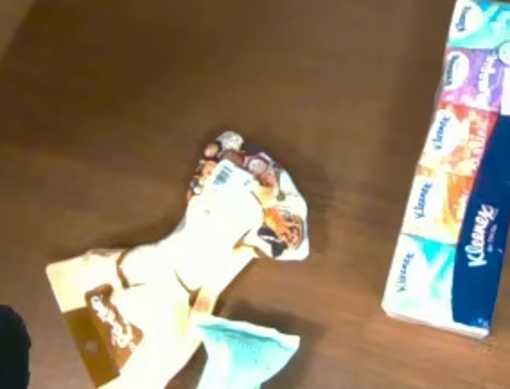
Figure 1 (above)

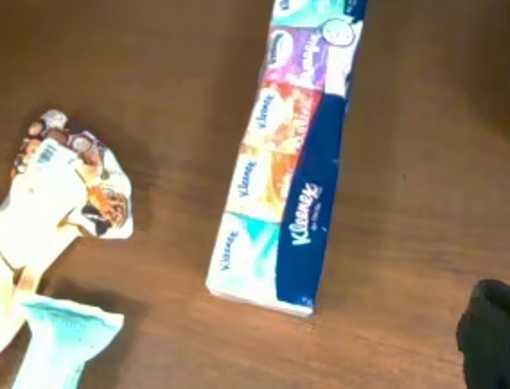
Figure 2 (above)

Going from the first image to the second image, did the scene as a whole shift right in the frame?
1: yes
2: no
2

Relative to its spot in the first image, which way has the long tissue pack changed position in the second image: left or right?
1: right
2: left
2

